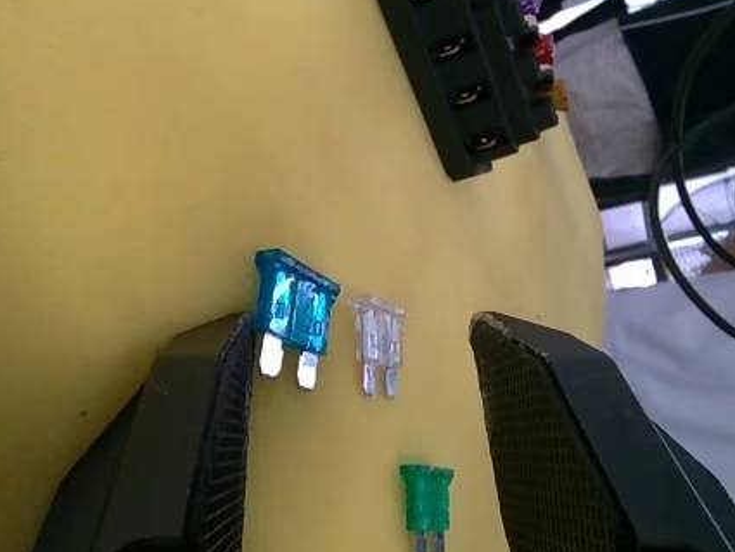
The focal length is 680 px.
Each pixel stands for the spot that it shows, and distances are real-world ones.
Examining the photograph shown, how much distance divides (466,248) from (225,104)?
0.14 metres

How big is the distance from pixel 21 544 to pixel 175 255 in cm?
4.5

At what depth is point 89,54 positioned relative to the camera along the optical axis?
92 millimetres

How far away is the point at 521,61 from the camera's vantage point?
0.22 metres

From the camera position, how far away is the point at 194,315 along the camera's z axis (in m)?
0.10

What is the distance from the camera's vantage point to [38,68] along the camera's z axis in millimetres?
84

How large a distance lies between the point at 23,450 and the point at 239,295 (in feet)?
0.15

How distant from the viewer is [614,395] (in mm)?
72

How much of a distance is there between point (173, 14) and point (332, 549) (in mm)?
95

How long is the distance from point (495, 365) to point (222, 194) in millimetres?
53

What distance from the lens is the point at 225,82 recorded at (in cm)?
12.0

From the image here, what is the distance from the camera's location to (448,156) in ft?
0.78

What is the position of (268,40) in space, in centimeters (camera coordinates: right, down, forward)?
(-2.1, -4.9, 14.1)

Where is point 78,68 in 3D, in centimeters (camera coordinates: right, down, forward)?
(-4.0, -2.9, 9.0)

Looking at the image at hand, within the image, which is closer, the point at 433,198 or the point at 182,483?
the point at 182,483

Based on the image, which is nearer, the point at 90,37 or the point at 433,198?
the point at 90,37

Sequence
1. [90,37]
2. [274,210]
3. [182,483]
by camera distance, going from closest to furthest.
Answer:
[182,483]
[90,37]
[274,210]

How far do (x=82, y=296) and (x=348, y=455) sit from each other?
66 mm

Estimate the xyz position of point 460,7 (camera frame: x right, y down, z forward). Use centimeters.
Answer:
(2.8, -8.1, 20.8)

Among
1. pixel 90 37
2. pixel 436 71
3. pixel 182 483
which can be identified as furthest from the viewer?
pixel 436 71

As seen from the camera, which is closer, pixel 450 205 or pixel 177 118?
pixel 177 118

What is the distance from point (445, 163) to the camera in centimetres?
24.2

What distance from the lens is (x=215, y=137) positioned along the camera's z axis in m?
0.12
